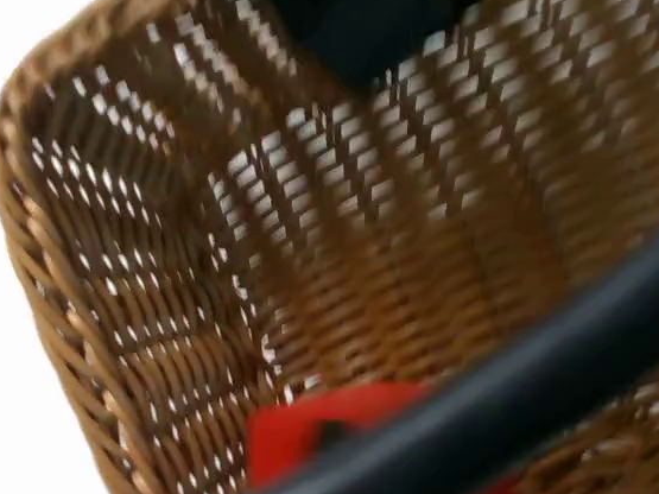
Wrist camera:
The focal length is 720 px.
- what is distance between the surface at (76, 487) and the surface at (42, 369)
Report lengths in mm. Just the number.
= 53
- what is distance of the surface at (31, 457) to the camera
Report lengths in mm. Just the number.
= 301
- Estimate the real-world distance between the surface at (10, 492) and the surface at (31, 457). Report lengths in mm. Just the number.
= 16
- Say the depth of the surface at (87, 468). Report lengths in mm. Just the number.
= 298
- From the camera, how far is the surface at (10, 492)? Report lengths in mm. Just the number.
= 297
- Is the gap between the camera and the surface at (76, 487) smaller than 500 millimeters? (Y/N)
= Y
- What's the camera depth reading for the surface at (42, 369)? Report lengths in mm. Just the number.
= 313
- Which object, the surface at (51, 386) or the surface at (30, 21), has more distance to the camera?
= surface at (30, 21)
